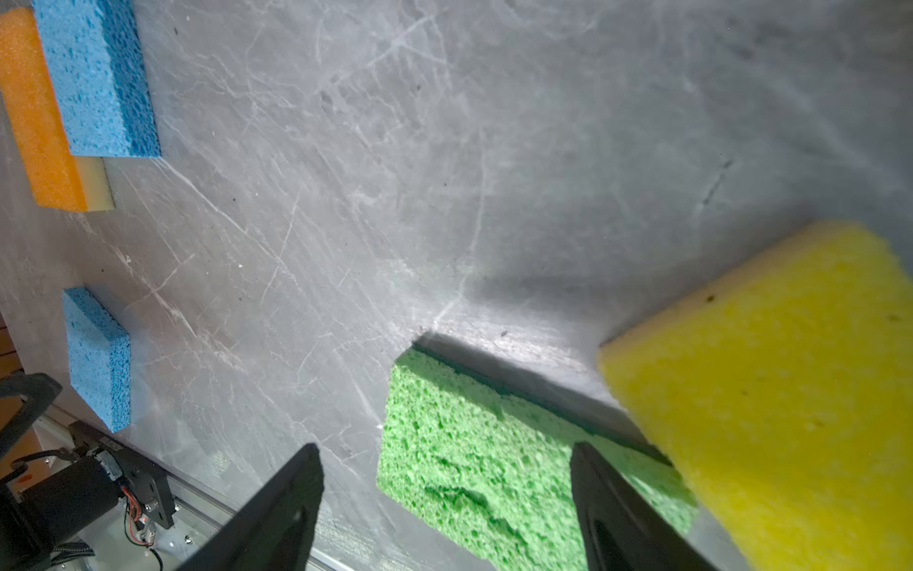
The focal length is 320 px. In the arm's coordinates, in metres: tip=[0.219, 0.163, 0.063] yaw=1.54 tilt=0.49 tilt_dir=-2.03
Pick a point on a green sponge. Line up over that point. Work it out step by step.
Green sponge: at (473, 467)
Going straight down, the gripper lands at: (486, 383)
Offset right in the image ≈ -0.002 m
Offset up in the image ≈ -0.033 m
Image right, in the arm's axes = (cos(yaw), sin(yaw)) = (cos(1.54), sin(1.54)) = (0.031, 1.000)
Image up, in the arm's axes = (-sin(yaw), cos(yaw)) = (-1.000, 0.031)
Move = offset right × image right + offset up × image up = -0.002 × (0.031, 1.000) + (-0.033) × (-1.000, 0.031) = (0.033, -0.003) m
Target = tip + move = (0.219, 0.163) + (0.033, -0.003) = (0.252, 0.160) m
Distance to move = √(0.033² + (-0.003)²) = 0.033 m
Lined up to begin with (within 0.02 m)? 0.033 ≥ 0.02, so no
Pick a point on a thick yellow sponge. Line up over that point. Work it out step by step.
Thick yellow sponge: at (762, 379)
Going straight down, the gripper lands at: (486, 383)
Offset right in the image ≈ 0.078 m
Offset up in the image ≈ 0.026 m
Image right, in the arm's axes = (cos(yaw), sin(yaw)) = (cos(1.54), sin(1.54)) = (0.031, 1.000)
Image up, in the arm's axes = (-sin(yaw), cos(yaw)) = (-1.000, 0.031)
Move = offset right × image right + offset up × image up = 0.078 × (0.031, 1.000) + 0.026 × (-1.000, 0.031) = (-0.024, 0.079) m
Target = tip + move = (0.219, 0.163) + (-0.024, 0.079) = (0.195, 0.242) m
Distance to move = √((-0.024)² + 0.079²) = 0.083 m
Lined up to begin with (within 0.02 m)? 0.083 ≥ 0.02, so no
